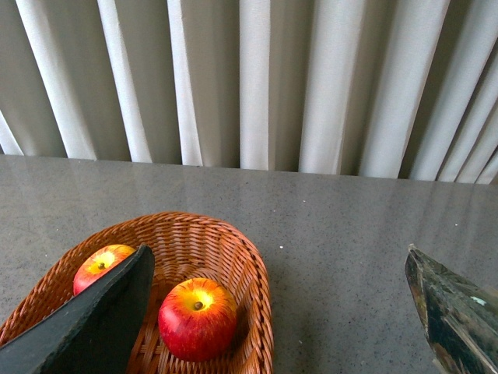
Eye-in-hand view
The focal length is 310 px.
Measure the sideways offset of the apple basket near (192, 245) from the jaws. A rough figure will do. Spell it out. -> Eight centimetres left.
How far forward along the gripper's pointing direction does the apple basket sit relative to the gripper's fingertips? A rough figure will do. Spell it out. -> Twenty-four centimetres.
